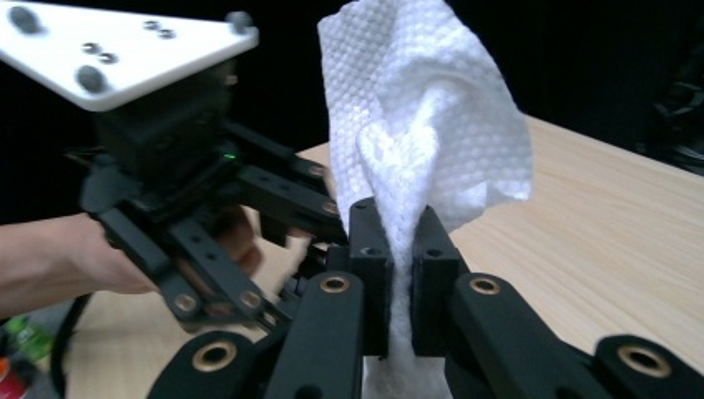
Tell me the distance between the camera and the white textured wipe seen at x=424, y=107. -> 9.7 cm
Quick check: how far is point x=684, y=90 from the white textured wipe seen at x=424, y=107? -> 171.4 cm
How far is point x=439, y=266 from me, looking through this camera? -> 7.4 cm
